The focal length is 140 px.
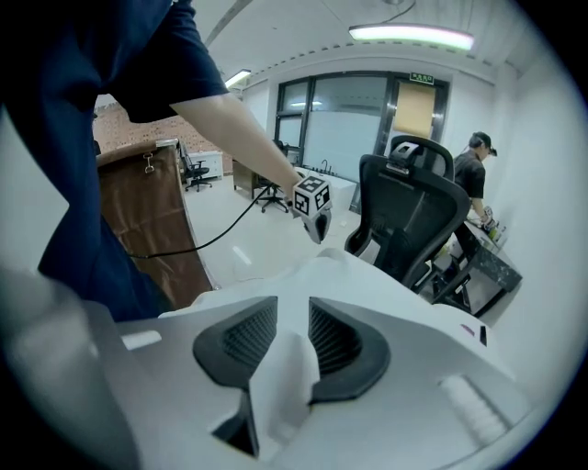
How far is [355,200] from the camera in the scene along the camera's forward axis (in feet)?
8.405

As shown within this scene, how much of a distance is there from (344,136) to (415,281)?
2.638 metres

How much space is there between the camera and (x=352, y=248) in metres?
0.843

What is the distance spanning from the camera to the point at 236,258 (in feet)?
4.506

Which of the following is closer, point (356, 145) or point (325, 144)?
point (356, 145)

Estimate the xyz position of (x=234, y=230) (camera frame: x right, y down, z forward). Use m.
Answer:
(-0.787, 0.022, 1.750)

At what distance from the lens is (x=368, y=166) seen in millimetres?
569

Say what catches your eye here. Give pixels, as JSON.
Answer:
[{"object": "person", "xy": [473, 174]}, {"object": "small green sign", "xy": [424, 78]}]

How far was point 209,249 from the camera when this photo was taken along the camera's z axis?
56.14 inches

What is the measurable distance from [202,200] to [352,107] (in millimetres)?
3310

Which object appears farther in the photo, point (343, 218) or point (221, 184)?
point (221, 184)

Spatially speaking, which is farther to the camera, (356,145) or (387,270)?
(356,145)

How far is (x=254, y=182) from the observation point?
244.3 centimetres

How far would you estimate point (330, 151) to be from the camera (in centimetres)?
257.3

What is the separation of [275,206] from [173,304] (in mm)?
2085

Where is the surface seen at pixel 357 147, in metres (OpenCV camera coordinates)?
(1.152, -1.488, 2.180)

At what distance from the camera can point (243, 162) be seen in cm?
28.3

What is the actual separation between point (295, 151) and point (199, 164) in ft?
7.826
